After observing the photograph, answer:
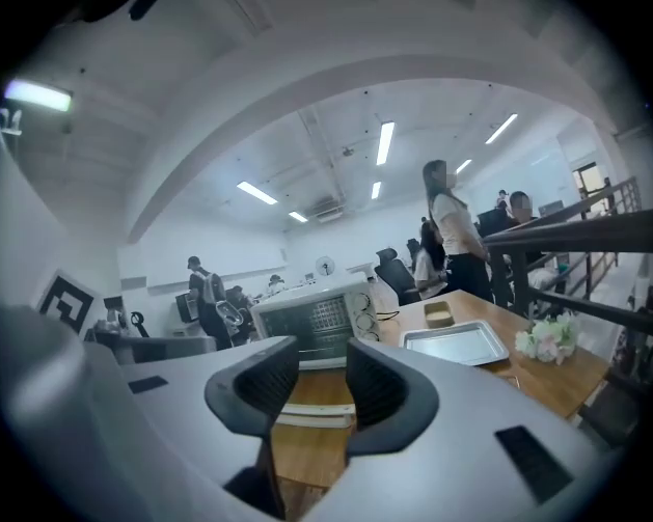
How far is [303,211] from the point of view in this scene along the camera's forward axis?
539.2 centimetres

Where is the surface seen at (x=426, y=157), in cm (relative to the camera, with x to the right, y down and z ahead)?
(278.5, -289.5, 348.6)

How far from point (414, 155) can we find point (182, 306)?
6100 mm

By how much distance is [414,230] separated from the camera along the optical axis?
4.838m

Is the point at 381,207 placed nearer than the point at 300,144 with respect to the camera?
No

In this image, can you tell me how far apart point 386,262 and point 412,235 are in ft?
12.420

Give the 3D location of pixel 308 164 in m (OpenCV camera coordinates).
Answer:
(-0.389, -2.158, 3.168)

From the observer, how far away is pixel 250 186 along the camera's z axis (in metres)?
2.493

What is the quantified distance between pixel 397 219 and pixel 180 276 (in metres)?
6.028

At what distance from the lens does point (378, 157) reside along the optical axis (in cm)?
260.8

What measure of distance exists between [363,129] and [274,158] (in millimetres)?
1874

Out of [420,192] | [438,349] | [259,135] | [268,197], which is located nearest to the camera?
[438,349]

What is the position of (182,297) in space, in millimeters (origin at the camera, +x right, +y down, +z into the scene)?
(-2378, 601, 2005)

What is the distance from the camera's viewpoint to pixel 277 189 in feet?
12.169

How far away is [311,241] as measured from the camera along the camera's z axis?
18.598 feet

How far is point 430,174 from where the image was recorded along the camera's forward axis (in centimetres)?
86.7

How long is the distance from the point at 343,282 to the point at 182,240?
133.11 inches

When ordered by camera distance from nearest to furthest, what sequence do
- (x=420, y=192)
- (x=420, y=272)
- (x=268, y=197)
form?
(x=420, y=272), (x=268, y=197), (x=420, y=192)

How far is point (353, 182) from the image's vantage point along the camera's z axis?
173.15 inches

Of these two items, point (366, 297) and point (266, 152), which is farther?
point (266, 152)

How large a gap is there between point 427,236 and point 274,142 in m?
2.841

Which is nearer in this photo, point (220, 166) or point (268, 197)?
point (220, 166)

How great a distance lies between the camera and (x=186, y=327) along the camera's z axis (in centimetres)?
189.0
